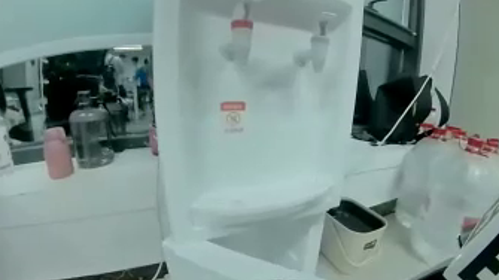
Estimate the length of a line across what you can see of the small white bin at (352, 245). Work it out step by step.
True span ≈ 24.5 cm
Edges: (327, 259), (375, 211)
Apparent span = √((375 - 327)² + (259 - 211)²) = 68 px
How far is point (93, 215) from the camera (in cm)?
48.0
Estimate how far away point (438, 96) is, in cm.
98.8
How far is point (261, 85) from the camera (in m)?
0.296
